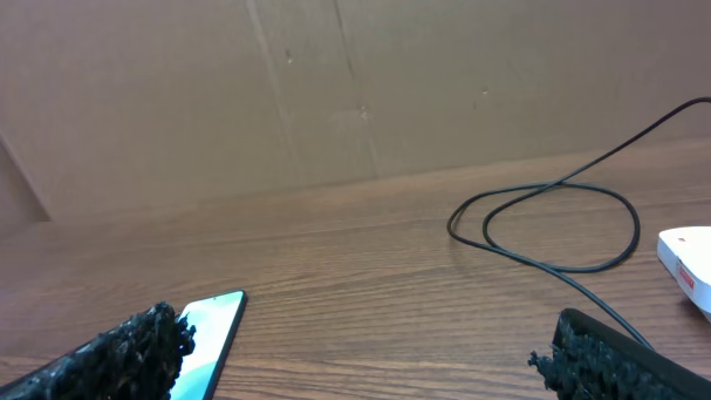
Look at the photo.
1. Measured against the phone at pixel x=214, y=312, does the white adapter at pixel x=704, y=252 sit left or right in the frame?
Right.
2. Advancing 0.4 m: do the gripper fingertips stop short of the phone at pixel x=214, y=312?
No.
